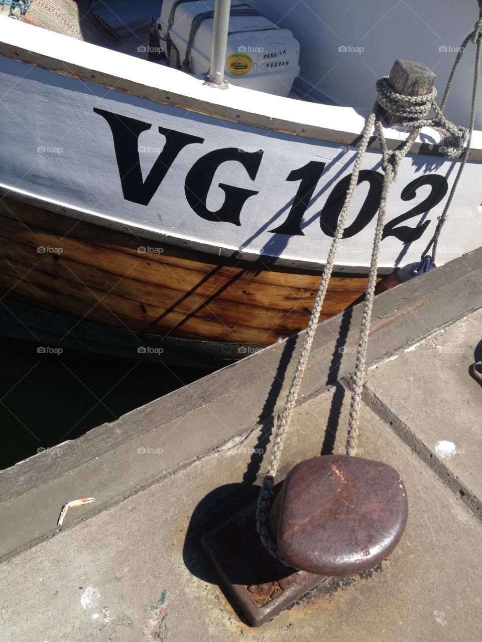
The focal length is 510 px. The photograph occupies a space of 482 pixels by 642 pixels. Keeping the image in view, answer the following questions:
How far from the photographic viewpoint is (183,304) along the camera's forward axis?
3.77m

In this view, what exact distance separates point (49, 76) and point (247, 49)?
1528 mm

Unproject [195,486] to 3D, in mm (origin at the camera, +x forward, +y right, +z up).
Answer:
(2189, -196, -705)

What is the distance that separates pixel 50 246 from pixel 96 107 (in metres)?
1.09

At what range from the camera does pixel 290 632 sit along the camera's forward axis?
6.09 feet

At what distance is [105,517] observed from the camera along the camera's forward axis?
2086 millimetres

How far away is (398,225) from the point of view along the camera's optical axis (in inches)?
140

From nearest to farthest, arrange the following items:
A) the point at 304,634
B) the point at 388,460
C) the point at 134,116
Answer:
the point at 304,634 < the point at 388,460 < the point at 134,116

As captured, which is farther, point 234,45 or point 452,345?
point 234,45

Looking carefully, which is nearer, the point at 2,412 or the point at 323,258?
the point at 323,258

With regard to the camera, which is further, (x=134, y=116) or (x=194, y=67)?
(x=194, y=67)

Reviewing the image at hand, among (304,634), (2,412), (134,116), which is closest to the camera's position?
(304,634)

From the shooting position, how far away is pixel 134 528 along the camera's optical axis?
2.05 meters

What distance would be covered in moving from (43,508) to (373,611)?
52.7 inches

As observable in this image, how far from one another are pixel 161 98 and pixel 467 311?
2.13 meters

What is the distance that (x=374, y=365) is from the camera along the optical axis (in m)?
2.74

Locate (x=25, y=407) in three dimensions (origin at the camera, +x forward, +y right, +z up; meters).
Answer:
(4.58, -1.92, -0.77)

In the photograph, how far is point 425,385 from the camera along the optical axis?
2676 millimetres

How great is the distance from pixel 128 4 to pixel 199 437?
18.8 feet

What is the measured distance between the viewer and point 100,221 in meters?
3.24

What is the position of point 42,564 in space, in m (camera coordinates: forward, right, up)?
(1.94, -0.75, -0.92)

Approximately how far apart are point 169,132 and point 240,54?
3.67ft

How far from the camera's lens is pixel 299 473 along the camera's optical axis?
67.5 inches
